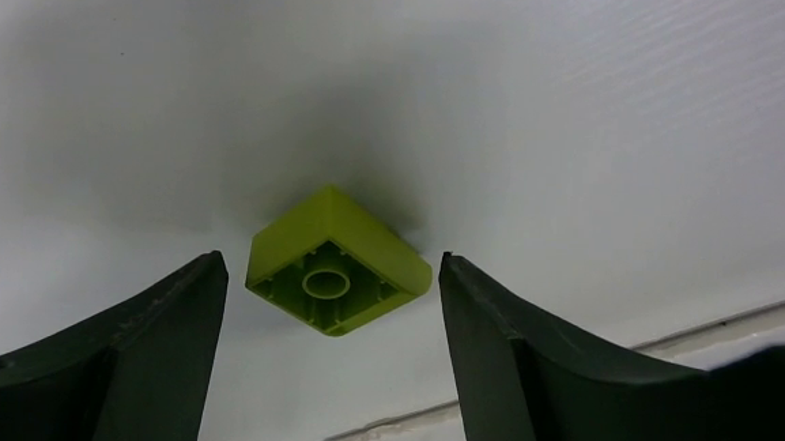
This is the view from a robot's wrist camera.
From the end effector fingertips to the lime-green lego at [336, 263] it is 0.005 meters.
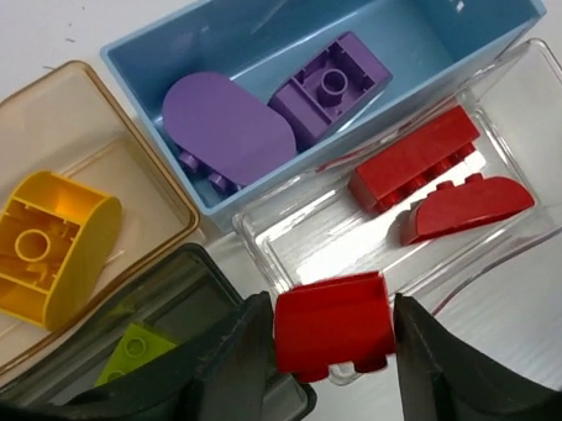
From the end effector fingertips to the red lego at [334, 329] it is 0.010 meters.
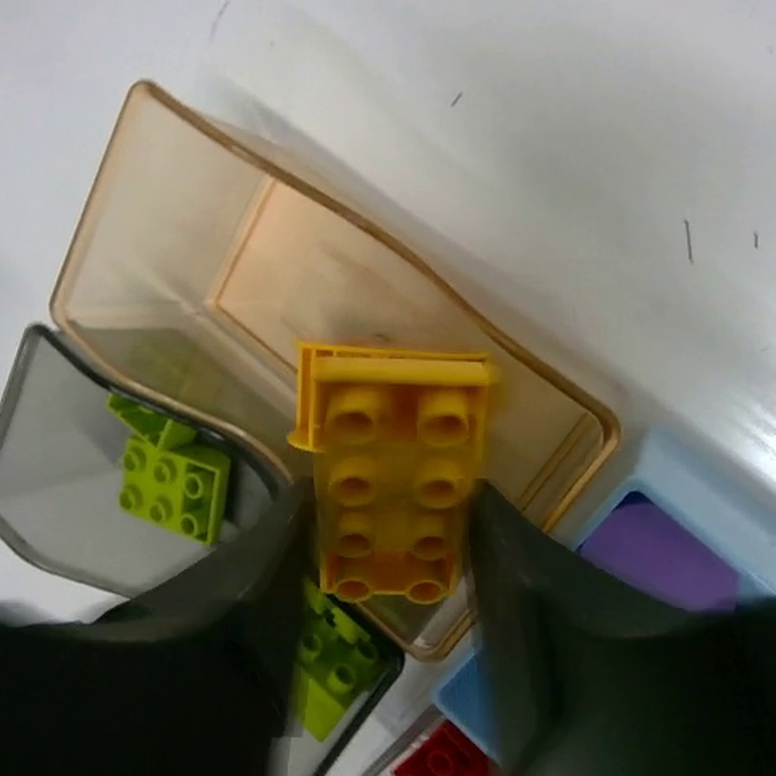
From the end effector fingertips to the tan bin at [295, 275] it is 0.114 meters.
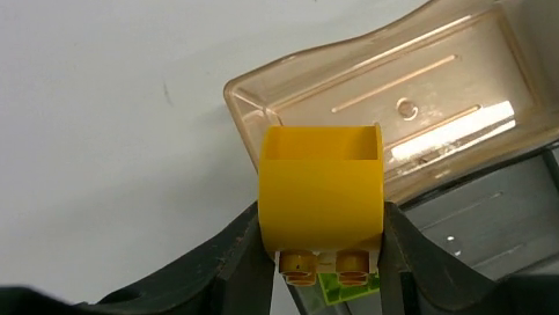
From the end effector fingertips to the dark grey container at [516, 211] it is 0.151 meters.
